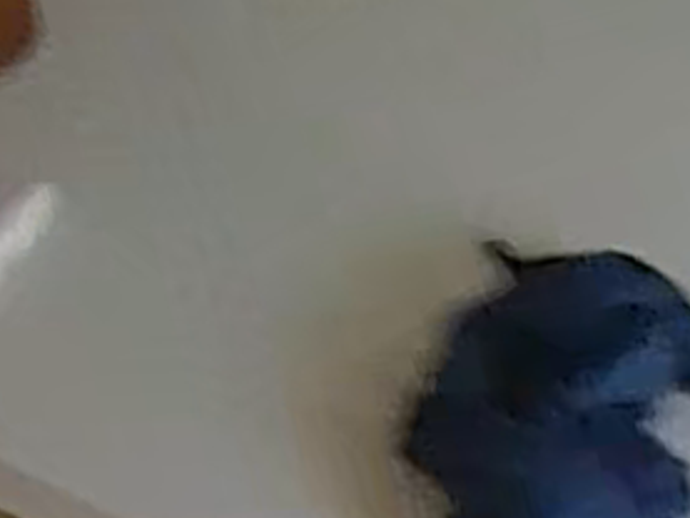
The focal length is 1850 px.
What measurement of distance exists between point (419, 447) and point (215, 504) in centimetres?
8.7

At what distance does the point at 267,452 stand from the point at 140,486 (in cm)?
5.5

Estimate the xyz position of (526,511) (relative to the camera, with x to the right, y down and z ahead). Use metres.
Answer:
(0.071, 0.099, 0.721)

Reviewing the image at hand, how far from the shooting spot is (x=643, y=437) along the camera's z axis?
0.739 meters

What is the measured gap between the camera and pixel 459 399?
758 mm

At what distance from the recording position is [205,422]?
0.803 metres

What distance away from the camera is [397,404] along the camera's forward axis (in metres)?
0.772

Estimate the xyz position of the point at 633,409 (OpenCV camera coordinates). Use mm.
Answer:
(117, 61, 744)

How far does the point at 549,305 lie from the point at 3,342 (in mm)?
249

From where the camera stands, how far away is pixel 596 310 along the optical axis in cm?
77.5

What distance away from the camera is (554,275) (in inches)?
31.34

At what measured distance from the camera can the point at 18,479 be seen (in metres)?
0.825

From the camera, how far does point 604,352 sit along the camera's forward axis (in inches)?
29.92

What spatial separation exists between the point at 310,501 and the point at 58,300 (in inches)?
7.24

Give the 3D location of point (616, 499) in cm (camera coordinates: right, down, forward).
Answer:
(10.7, 9.5, 72.4)

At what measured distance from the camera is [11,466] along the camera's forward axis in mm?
820

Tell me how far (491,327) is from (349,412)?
7.0 centimetres
